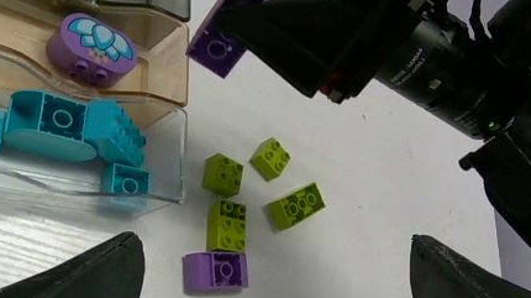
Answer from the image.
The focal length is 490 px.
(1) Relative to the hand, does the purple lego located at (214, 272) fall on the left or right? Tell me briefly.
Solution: With the gripper as reference, the purple lego located at (214, 272) sits to the left.
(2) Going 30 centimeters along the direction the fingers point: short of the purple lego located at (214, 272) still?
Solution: No.
